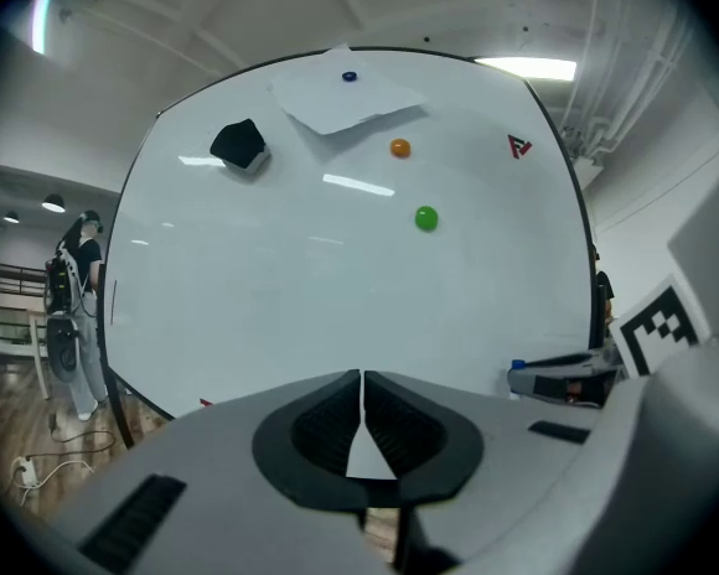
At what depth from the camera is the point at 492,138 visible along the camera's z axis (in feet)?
0.75

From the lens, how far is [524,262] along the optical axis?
0.22 metres

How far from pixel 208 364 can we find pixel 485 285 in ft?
1.43

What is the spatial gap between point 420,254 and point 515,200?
0.614 feet

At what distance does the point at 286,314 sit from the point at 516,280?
32.2 centimetres

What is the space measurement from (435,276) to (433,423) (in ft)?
0.64

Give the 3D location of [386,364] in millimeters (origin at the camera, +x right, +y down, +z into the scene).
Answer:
(34, 99, 228)

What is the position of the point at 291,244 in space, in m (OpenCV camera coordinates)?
(-0.093, -0.058, 0.244)

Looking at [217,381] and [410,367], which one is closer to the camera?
[410,367]

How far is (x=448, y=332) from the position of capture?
0.734ft

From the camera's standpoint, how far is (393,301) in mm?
231

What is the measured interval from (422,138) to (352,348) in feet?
1.09

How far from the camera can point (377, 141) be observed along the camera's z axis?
0.24 meters

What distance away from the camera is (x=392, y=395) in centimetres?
8.0

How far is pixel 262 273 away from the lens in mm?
245

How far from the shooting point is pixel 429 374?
0.733ft

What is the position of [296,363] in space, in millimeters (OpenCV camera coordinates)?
(-84, 103, 237)

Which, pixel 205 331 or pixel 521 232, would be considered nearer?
pixel 521 232

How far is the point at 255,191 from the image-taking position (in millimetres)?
252

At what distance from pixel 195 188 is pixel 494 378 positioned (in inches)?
23.52

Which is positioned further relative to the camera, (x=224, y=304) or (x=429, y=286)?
(x=224, y=304)
